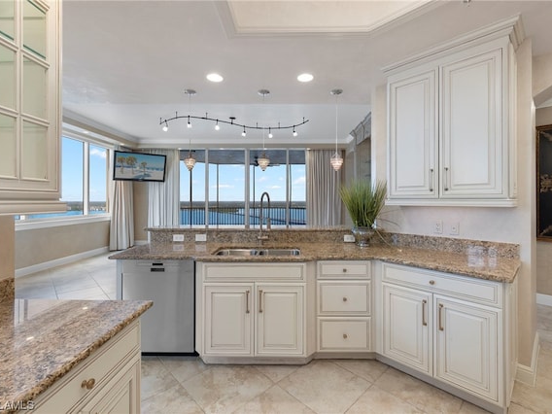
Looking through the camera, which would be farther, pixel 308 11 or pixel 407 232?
pixel 407 232

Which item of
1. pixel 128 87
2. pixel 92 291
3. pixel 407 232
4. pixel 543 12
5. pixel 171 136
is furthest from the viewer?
pixel 171 136

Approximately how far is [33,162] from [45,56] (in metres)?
0.44

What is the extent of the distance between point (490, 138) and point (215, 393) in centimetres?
271

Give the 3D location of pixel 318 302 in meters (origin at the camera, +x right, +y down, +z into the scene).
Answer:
(0.36, 0.81, 2.32)

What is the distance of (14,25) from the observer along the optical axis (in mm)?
1027

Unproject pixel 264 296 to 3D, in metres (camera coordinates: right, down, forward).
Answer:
(-0.09, 0.74, 2.25)

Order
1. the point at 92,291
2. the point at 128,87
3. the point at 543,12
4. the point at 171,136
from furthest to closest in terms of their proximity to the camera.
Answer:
the point at 171,136
the point at 92,291
the point at 128,87
the point at 543,12

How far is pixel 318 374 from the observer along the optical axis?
2176 millimetres

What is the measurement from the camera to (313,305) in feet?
7.58

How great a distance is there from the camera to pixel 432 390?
6.47ft

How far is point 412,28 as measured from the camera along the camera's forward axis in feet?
6.45

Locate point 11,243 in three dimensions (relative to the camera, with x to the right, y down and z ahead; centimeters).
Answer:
(-127, 18, 134)

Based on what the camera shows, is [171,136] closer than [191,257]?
No

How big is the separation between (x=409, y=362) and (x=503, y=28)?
97.8 inches

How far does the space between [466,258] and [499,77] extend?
1337 mm

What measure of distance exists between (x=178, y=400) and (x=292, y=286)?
1.12 m

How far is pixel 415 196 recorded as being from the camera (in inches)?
91.0

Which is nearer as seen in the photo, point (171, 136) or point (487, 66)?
point (487, 66)

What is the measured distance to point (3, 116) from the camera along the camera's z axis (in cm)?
98

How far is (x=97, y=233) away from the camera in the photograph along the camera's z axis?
646cm

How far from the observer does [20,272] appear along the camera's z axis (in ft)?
15.3

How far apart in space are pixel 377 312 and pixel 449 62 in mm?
2064
